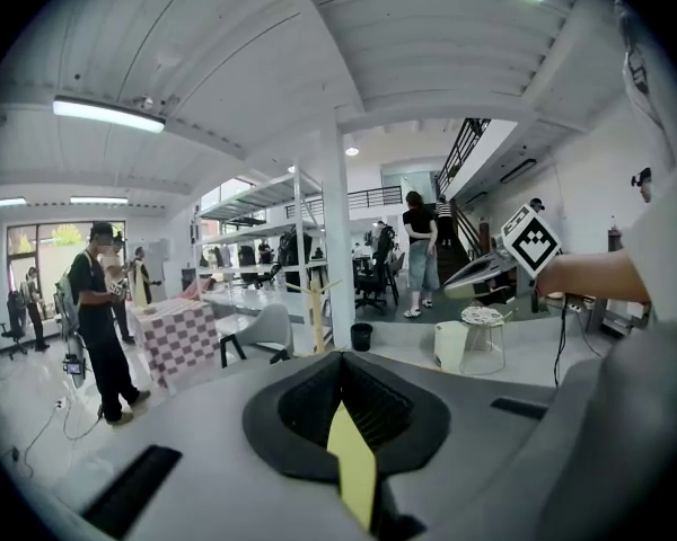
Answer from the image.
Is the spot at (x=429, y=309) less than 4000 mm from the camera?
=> yes
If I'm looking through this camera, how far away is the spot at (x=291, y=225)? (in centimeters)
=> 154.7 cm
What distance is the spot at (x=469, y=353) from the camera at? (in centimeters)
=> 149.4 cm
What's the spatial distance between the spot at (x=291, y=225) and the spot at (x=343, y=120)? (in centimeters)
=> 140.5 cm
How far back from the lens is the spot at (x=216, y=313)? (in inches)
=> 115.6 in
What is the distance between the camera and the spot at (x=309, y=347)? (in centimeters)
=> 155.4 cm
